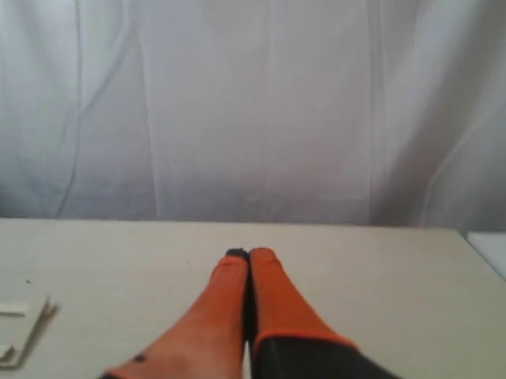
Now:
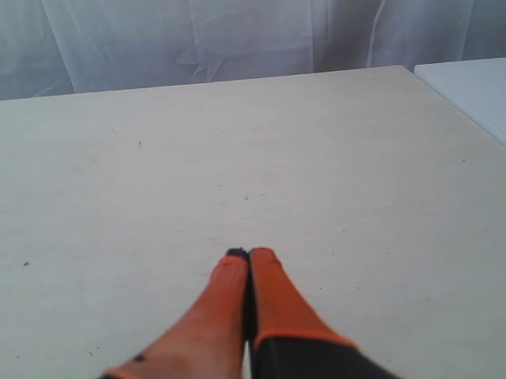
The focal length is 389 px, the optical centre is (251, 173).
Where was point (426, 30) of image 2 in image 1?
[479, 199]
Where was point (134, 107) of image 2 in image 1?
[207, 242]
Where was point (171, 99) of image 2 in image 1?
[239, 238]
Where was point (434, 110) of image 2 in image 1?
[485, 287]
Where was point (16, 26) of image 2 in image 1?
[124, 160]
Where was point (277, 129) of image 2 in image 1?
[332, 284]
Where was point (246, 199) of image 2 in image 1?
hidden
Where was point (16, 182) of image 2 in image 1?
[105, 305]
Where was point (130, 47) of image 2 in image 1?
[210, 185]
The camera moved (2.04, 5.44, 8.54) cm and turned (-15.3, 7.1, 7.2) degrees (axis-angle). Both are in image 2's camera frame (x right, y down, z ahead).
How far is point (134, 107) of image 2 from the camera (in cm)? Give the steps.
In image 1: (207, 242)
Lens distortion: small
Corrected for the turn = (207, 242) rotated by (15.3, -7.1, -7.2) degrees = (161, 146)
Disparity in y = 146 - 107 = 39 px
Pixels from centre = 146 - 173 = -27 px
Depth = (focal length × move down - pixels from centre × move ahead) / disparity = (389 × 5.44 - (-27) × 8.54) / 39 = (2116.16 - (-230.58)) / 39 = 2346.74 / 39 = 60.2 cm
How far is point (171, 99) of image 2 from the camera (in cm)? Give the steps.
In image 1: (239, 238)
Lens distortion: small
Corrected for the turn = (239, 238) rotated by (15.3, -7.1, -7.2) degrees = (192, 138)
Disparity in y = 138 - 99 = 39 px
Pixels from centre = 138 - 173 = -35 px
Depth = (focal length × move down - pixels from centre × move ahead) / disparity = (389 × 5.44 - (-35) × 8.54) / 39 = (2116.16 - (-298.9)) / 39 = 2415.06 / 39 = 61.9 cm
